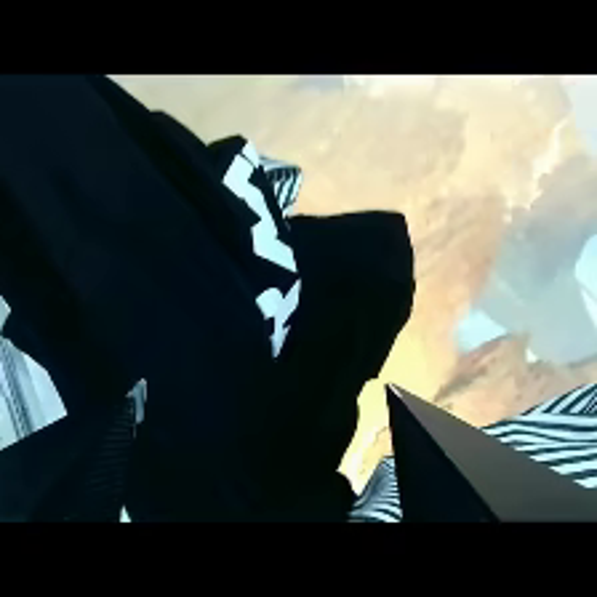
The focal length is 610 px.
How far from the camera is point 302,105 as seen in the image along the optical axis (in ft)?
1.93

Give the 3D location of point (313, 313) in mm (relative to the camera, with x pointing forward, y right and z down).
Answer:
(517, 46, -15)

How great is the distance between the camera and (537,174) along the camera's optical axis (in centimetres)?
52.9

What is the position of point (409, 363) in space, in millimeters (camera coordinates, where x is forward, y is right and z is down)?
(507, 125, 27)

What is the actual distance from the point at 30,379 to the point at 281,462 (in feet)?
0.90

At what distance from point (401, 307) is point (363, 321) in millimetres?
34

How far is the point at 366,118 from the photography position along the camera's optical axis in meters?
0.56

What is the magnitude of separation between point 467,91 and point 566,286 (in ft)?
0.64

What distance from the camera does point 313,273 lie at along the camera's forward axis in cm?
53.0

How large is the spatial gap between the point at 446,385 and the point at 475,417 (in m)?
0.03

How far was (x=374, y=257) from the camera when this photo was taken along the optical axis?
0.53 metres

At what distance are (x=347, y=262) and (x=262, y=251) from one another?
0.249 ft

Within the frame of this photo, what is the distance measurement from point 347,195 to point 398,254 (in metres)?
0.07

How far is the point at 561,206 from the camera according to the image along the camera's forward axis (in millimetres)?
522

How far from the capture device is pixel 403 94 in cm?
56.5

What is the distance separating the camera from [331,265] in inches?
20.74

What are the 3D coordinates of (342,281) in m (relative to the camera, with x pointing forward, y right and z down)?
(0.518, 0.071, -0.042)

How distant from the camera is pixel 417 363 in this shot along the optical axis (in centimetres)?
50.7
